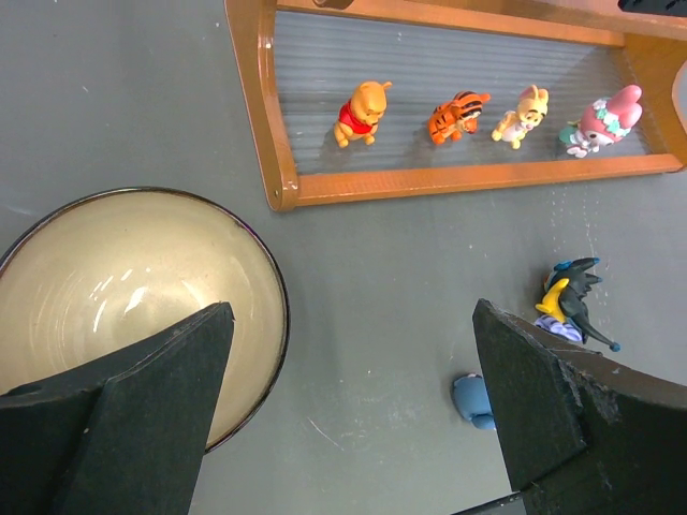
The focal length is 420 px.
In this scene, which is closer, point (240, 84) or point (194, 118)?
point (194, 118)

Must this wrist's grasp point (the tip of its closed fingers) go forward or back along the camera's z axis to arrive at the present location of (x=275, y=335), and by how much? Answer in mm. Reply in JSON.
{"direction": "forward", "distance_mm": 64}

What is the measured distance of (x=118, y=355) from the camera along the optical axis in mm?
96

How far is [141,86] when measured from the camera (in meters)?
0.286

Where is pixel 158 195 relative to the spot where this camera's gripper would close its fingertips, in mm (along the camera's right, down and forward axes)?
(-95, -50, 57)

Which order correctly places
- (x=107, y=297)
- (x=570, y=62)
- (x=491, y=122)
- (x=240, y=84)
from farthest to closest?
(x=570, y=62)
(x=491, y=122)
(x=240, y=84)
(x=107, y=297)

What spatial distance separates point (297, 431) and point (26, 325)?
0.517ft

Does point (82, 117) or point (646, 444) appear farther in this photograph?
point (82, 117)

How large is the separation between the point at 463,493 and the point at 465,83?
0.354m

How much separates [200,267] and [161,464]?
0.148m

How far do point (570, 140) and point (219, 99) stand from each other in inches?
12.79

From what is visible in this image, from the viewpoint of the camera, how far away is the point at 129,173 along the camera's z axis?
26.7 centimetres

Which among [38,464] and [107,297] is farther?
[107,297]

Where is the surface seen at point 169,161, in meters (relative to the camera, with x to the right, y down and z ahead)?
(-0.120, -0.065, 0.279)

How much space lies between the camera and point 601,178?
17.78 inches

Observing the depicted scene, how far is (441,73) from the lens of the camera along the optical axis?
15.57 inches

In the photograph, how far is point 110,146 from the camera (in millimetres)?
267

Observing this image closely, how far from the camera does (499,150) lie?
0.394 m

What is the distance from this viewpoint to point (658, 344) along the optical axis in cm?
41.3

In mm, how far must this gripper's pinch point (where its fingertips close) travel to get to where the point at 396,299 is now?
170

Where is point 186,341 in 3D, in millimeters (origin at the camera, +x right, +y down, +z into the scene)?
(-43, 22, 110)

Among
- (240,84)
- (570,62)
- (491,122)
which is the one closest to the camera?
(240,84)

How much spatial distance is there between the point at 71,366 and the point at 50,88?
7.19 inches

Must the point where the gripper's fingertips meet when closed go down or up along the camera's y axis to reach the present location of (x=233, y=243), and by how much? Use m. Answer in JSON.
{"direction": "up", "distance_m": 0.027}

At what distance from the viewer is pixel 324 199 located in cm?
29.0

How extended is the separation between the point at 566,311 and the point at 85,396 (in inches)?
13.44

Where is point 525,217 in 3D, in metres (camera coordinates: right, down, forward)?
(0.165, -0.038, 0.391)
